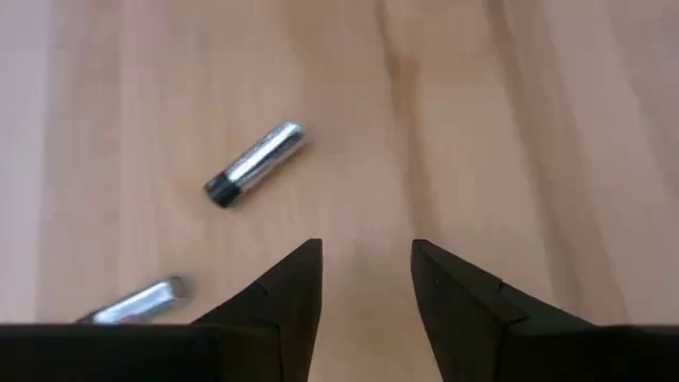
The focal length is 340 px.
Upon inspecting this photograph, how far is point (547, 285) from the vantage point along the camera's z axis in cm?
12.7

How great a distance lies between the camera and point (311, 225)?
0.149m

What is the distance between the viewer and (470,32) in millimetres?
152

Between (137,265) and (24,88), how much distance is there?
0.446 ft

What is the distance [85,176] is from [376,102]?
0.155 m

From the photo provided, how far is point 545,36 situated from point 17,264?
0.910 ft

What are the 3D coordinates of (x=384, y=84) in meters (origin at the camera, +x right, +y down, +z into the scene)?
(0.019, -0.050, 0.155)

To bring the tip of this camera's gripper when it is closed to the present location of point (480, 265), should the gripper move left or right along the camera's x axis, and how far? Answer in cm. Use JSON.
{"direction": "right", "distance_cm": 4.3}

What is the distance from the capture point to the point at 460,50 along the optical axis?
5.95 inches

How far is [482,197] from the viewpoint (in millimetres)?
137

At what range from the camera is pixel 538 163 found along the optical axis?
0.136 meters

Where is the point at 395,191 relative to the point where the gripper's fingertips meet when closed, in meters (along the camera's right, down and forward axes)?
(0.012, -0.020, 0.035)

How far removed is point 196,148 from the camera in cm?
16.8

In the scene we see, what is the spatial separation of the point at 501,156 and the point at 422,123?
35 mm

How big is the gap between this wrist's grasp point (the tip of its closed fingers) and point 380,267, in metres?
0.033

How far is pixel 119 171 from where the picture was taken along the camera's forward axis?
0.574 feet

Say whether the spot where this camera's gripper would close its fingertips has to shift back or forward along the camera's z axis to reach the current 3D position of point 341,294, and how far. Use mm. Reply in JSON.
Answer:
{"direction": "forward", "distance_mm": 32}

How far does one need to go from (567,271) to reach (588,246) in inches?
0.48

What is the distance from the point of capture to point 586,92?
0.451 ft

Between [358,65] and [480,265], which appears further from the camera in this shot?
[358,65]

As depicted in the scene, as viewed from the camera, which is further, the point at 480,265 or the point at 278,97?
the point at 278,97

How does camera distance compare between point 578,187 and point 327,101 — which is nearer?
point 578,187

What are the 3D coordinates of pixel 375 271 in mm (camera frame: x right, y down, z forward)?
(13, 31, 140)

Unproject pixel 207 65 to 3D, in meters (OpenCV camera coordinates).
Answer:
(-0.070, -0.067, 0.177)

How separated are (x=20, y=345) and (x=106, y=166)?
17.1 centimetres
